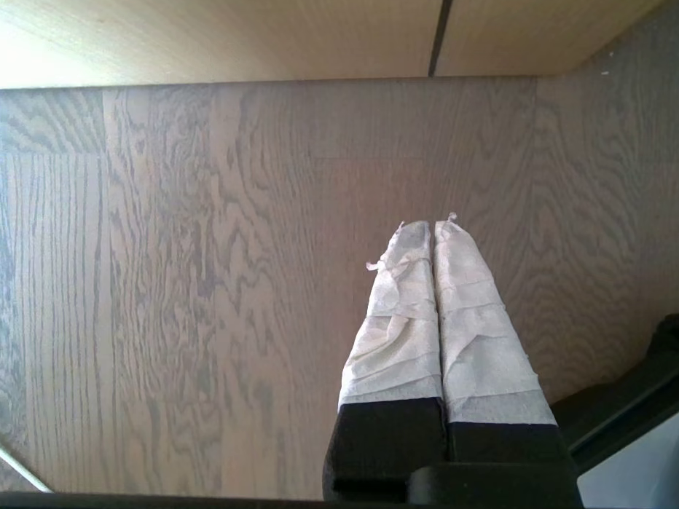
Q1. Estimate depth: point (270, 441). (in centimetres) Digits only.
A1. 65.9

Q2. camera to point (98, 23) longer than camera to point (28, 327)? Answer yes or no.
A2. no

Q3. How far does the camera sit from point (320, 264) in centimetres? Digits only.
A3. 61.3

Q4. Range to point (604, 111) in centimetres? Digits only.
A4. 54.9

